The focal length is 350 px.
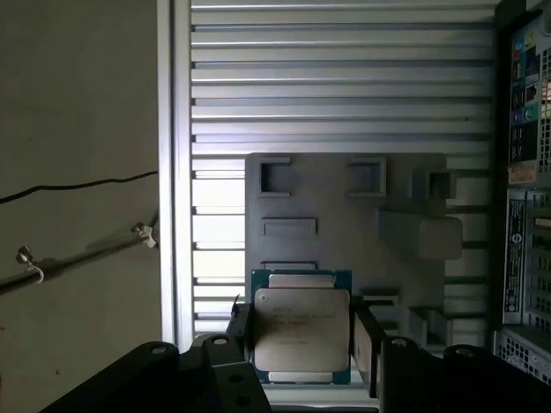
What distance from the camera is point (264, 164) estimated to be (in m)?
0.350

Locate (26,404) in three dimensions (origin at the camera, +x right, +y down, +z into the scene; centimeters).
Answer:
(-92.7, 74.0, 127.5)

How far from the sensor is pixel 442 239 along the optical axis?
9.36 inches

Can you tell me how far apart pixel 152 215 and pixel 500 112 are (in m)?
1.101

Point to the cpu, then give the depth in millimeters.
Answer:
[301, 316], 155 millimeters

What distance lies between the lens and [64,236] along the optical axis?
1.234m

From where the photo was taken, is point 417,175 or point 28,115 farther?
point 28,115

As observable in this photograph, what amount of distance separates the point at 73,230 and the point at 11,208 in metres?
0.241

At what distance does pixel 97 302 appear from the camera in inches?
48.94

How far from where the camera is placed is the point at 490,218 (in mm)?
379

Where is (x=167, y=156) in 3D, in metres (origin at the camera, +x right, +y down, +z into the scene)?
(-0.119, -0.055, 0.383)

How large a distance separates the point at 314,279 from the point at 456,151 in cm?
29.7

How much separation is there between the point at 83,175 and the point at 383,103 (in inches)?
45.84

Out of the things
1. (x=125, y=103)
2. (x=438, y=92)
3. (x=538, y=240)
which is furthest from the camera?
(x=125, y=103)

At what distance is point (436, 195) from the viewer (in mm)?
360

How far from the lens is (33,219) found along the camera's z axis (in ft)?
4.046

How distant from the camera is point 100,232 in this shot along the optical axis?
4.038 feet

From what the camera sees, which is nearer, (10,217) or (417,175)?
(417,175)
